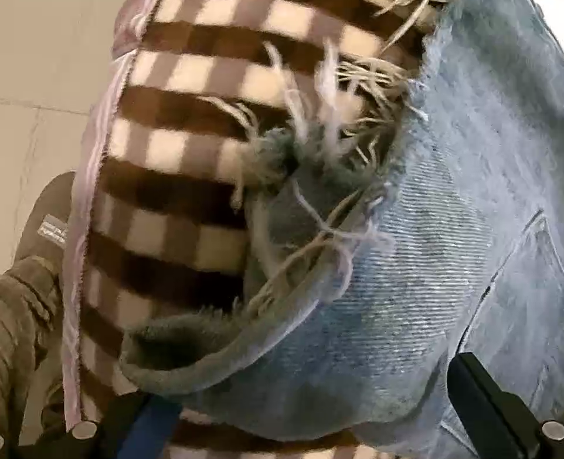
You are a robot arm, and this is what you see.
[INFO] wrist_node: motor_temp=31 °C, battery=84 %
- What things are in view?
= Frayed denim, a checkered cloth, a shoe, a trouser leg, gripper fingers and a tiled floor.
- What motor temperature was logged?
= The logged motor temperature was 31 °C.
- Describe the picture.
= A piece of faded blue denim with frayed edges lies on a brown and cream checkered cloth, with gripper fingers at the bottom and a person's foot at the left.
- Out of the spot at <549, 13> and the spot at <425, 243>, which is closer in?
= spot at <425, 243>
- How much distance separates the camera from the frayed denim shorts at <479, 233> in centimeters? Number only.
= 13.8
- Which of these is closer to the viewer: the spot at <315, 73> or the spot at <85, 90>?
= spot at <315, 73>
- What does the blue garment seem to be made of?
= It seems to be made of denim.
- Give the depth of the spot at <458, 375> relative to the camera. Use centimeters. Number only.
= 9.5
